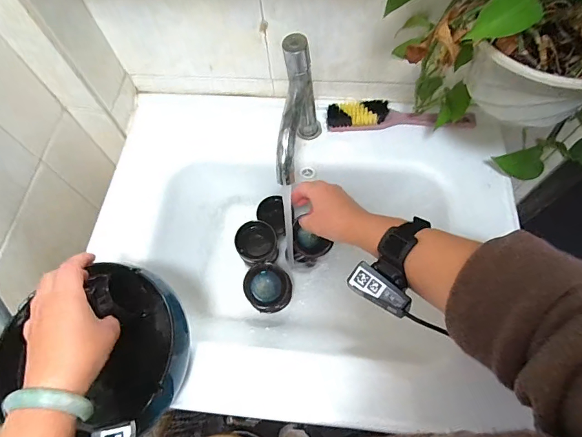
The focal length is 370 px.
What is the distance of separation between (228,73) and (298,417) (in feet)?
1.633

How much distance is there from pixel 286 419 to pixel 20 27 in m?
0.559

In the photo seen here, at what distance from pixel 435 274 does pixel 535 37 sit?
9.38 inches

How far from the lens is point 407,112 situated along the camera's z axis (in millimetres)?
577

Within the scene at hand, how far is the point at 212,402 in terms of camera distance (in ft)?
1.415

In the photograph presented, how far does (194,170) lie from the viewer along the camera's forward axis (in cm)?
61.8

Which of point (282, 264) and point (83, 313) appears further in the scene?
point (282, 264)

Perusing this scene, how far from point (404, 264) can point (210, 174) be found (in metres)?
0.376

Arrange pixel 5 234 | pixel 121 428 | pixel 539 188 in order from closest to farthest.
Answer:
pixel 121 428
pixel 5 234
pixel 539 188

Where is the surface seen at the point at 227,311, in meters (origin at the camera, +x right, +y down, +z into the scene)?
(-0.105, 0.152, 0.602)

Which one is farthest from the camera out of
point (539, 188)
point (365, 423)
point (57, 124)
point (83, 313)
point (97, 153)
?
point (539, 188)

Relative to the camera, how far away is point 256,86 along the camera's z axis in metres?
0.596

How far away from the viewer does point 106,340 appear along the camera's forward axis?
0.347 m

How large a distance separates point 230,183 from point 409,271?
0.369m

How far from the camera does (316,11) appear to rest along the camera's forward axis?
0.467m

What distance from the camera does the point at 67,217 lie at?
0.622m

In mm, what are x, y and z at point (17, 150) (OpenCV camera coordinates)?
(-375, -93, 503)

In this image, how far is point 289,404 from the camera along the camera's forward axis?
0.443 m

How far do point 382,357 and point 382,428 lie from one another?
8.8cm

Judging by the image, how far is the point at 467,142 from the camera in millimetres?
571

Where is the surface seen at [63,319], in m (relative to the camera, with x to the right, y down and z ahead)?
(-0.208, 0.092, 0.334)

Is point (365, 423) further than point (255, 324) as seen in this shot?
No
